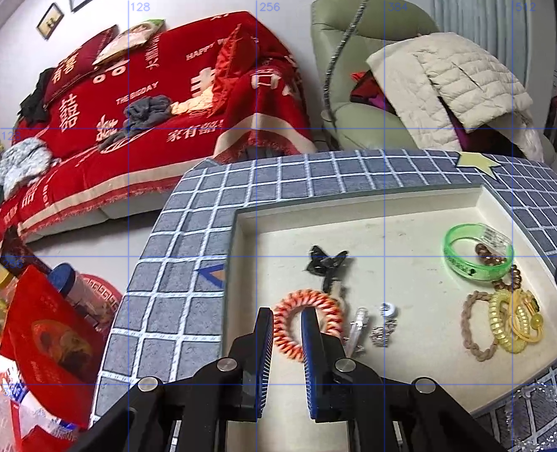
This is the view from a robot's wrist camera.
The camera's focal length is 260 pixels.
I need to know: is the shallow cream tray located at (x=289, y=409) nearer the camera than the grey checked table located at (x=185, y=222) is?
Yep.
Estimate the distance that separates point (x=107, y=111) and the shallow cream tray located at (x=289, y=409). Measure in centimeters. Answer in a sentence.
It comes to 179.8 centimetres.
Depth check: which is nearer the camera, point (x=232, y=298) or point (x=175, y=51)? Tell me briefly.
point (x=232, y=298)
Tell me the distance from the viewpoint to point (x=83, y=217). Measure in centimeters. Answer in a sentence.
Its depth is about 110.2 centimetres.
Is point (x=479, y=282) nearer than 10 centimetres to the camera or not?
Nope.
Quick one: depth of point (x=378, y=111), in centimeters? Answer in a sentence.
That's 67.5 centimetres.
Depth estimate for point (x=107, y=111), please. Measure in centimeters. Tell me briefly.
Roughly 126.8 centimetres.
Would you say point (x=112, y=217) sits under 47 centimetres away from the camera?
Nope.
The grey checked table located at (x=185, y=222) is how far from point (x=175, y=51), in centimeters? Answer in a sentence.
I get 140.8 centimetres.
